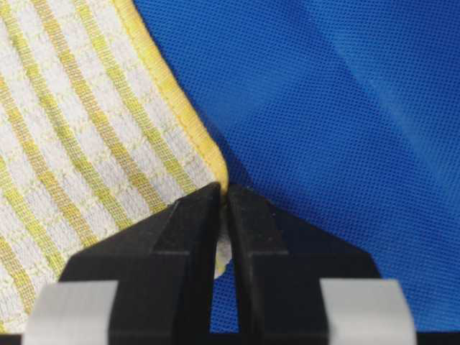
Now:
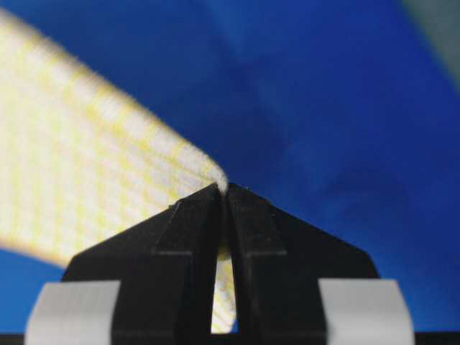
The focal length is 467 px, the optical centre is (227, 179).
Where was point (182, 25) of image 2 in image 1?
out of view
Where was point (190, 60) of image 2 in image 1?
out of view
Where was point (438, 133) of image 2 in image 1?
out of view
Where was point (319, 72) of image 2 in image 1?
out of view
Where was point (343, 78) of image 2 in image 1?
out of view
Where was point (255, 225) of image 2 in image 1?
on the gripper
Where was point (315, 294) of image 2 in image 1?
on the gripper
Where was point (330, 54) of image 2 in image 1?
out of view
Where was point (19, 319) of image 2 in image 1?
out of view
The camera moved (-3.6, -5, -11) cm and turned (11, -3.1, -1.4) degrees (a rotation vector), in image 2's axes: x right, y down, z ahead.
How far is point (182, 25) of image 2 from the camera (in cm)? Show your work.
Same point in image 1: out of view, so can't triangulate
Depth by eye: about 33.8 cm
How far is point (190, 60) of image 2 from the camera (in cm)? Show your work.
Same point in image 1: out of view, so can't triangulate
Depth by eye: about 33.0 cm
